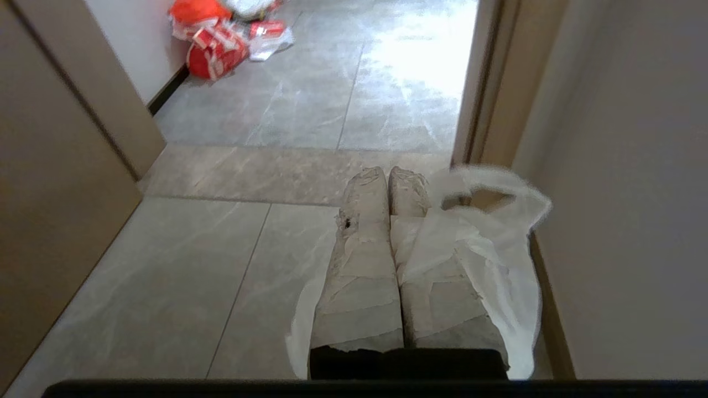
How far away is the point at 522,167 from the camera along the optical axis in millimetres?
834

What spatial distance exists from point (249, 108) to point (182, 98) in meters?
0.315

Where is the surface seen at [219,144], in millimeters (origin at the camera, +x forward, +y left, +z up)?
(1243, 471, 197)

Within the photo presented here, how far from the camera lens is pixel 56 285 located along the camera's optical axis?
2.678ft

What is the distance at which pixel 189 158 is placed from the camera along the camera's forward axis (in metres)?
1.204

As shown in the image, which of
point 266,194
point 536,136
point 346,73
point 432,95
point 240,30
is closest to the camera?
point 536,136

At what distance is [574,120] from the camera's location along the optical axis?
647mm

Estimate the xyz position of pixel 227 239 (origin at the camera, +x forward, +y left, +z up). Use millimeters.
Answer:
(961, 343, -103)

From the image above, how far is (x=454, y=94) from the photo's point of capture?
4.512ft

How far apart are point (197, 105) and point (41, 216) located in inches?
30.54

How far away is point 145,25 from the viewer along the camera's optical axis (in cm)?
135.4

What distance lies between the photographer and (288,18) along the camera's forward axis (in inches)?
78.58

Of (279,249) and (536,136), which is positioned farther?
(279,249)

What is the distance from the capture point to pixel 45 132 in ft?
2.557

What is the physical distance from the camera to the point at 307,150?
1.196 meters

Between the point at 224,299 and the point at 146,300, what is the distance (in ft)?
0.621

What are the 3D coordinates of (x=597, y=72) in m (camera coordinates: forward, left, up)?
(0.577, -0.394, 0.209)

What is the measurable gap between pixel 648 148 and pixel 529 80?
273mm

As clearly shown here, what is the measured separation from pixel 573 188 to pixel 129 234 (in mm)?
1088

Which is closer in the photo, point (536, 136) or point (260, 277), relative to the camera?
point (536, 136)

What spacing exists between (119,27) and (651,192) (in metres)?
1.544

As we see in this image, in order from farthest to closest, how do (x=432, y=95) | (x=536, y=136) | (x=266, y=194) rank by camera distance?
(x=432, y=95), (x=266, y=194), (x=536, y=136)

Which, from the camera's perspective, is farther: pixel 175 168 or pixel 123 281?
pixel 175 168
